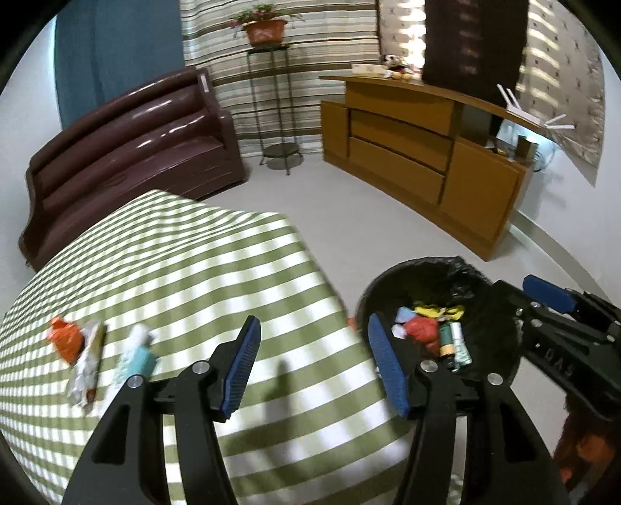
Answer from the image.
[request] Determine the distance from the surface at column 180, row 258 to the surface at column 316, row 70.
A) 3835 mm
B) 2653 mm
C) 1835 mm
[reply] C) 1835 mm
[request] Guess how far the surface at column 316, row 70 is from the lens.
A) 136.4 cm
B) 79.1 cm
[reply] A) 136.4 cm
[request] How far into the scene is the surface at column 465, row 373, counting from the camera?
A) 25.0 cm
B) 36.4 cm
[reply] A) 25.0 cm
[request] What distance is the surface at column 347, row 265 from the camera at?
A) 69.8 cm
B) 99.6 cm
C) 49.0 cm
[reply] B) 99.6 cm
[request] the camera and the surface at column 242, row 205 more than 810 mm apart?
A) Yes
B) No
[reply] A) Yes
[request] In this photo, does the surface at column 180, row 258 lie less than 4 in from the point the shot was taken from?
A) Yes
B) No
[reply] B) No
